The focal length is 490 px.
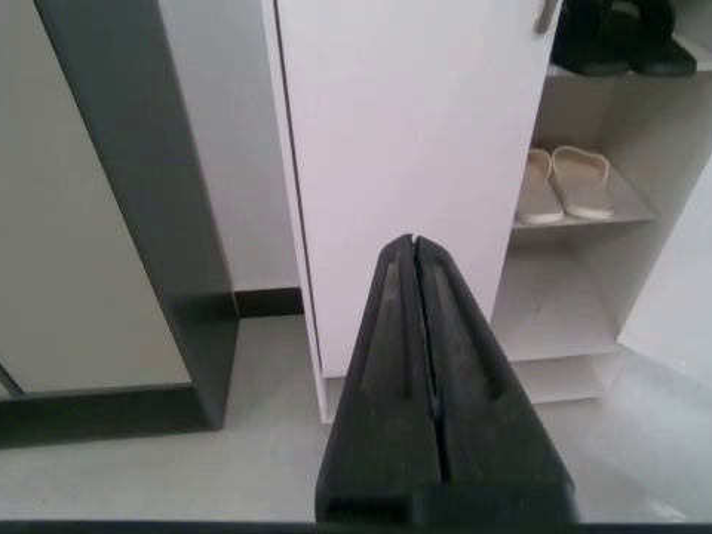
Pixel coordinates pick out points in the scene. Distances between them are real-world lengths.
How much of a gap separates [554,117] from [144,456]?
91.2 centimetres

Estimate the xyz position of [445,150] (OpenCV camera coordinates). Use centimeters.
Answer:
(9.7, -12.6, 52.8)

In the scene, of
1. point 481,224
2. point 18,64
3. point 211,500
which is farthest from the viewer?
point 211,500

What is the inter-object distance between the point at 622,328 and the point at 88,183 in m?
0.792

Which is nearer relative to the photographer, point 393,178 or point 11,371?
point 393,178

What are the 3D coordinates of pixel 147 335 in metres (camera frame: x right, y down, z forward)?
(-0.288, 0.096, 0.681)

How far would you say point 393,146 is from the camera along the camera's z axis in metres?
0.517

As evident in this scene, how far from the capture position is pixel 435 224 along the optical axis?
0.593m

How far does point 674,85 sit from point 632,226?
0.213m

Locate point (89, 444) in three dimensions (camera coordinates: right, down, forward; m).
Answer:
(-0.467, 0.311, 0.861)

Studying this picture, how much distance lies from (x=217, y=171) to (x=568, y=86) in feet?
1.987

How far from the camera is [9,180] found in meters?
0.512

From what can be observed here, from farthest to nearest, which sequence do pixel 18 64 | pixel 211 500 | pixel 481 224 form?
pixel 211 500
pixel 481 224
pixel 18 64

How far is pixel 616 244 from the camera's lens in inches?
31.73

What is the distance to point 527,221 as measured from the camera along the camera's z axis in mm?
688

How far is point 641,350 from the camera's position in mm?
789

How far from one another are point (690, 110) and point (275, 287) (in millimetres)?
778

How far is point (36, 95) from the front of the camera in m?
0.455

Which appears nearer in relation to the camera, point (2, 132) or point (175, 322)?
point (2, 132)

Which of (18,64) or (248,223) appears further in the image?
(248,223)

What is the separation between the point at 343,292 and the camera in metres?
0.654

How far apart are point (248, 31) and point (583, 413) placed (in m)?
0.857

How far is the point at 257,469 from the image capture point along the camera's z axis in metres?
0.825
